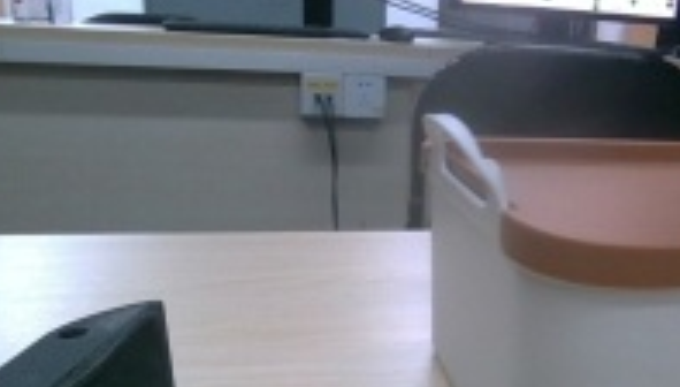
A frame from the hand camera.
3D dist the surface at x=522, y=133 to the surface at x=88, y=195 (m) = 0.9
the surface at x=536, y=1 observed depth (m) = 1.8
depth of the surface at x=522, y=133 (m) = 1.1
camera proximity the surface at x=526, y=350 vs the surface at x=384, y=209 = surface at x=526, y=350
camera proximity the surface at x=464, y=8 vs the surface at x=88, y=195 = surface at x=88, y=195
